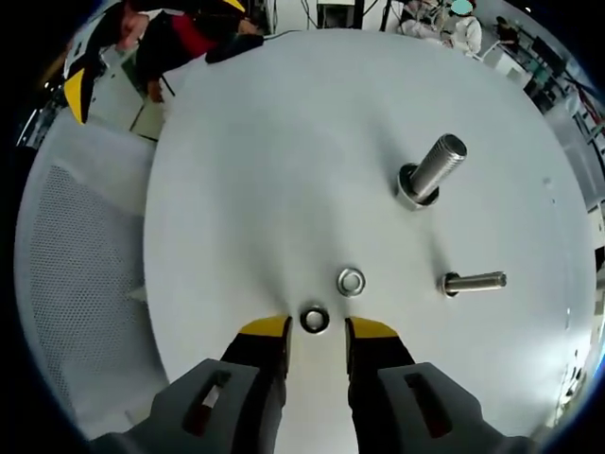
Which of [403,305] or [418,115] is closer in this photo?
[403,305]

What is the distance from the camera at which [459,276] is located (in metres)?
0.112

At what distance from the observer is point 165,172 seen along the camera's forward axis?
159 millimetres

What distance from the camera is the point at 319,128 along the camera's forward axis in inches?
6.42

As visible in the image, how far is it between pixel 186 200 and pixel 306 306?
0.131 m

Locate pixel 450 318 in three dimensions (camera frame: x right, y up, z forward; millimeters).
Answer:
(106, -66, 114)

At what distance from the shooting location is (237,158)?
15.7cm

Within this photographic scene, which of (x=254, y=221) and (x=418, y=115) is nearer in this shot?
(x=254, y=221)

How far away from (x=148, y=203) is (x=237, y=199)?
0.104 metres

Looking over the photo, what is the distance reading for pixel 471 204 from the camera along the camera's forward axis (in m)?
0.139

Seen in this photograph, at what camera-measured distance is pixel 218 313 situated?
122 millimetres

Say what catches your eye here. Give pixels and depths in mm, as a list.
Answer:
- thinner small bolt [473, 282]: 89 mm
- large upright bolt [431, 171]: 100 mm

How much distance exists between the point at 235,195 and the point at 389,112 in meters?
0.171

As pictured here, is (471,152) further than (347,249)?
Yes

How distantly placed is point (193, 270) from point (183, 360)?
7.6 cm

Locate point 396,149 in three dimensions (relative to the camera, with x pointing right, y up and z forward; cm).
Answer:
(7.6, 7.2, 15.5)

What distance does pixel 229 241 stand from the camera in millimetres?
137

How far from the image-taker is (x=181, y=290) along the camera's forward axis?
0.127m
